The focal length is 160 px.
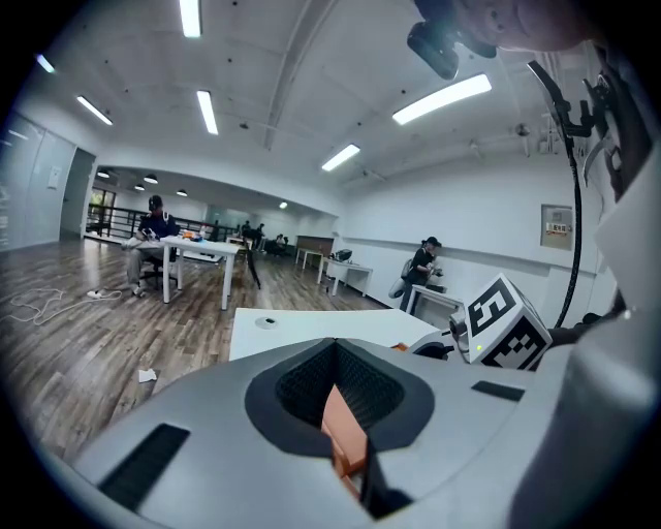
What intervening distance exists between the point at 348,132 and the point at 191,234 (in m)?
3.199

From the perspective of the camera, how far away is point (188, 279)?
2.044 meters

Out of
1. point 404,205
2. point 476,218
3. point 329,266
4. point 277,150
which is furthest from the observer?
point 329,266

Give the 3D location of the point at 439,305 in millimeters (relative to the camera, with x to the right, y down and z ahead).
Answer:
(1725, 701, 2214)

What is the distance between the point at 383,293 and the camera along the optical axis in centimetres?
335.1

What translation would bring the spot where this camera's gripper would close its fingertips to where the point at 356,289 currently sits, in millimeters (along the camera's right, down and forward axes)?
(640, 705, 4124)

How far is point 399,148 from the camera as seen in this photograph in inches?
100.64

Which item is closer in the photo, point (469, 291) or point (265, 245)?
point (469, 291)

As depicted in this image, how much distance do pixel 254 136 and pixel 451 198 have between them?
4.565 metres

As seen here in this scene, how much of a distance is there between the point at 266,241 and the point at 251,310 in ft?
18.435

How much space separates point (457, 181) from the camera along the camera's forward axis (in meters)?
2.075

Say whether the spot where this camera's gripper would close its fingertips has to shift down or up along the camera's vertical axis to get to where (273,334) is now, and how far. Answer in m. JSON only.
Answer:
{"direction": "down", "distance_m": 0.136}

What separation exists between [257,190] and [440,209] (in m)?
4.165

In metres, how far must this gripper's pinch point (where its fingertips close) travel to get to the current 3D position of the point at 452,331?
0.150

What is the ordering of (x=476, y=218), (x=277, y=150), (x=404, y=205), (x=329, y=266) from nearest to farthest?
1. (x=476, y=218)
2. (x=404, y=205)
3. (x=277, y=150)
4. (x=329, y=266)

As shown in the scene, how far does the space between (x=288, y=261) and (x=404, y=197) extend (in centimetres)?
467.0

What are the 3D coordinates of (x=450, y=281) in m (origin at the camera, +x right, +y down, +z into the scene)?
(1.881, 0.309, 2.155)

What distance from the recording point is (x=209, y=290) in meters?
1.944

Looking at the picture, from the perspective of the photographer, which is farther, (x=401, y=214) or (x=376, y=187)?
(x=376, y=187)

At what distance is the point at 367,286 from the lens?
3766mm

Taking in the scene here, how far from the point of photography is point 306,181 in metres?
4.201

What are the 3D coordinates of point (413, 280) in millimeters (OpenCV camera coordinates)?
(1287, 293, 2339)

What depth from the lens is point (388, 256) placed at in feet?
11.007

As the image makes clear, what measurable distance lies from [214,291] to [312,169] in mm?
4043

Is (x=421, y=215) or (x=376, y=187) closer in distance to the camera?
(x=421, y=215)

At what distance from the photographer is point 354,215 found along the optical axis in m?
4.449

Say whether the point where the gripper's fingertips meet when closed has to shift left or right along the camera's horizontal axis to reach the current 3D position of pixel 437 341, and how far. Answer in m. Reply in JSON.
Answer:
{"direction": "right", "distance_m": 0.133}
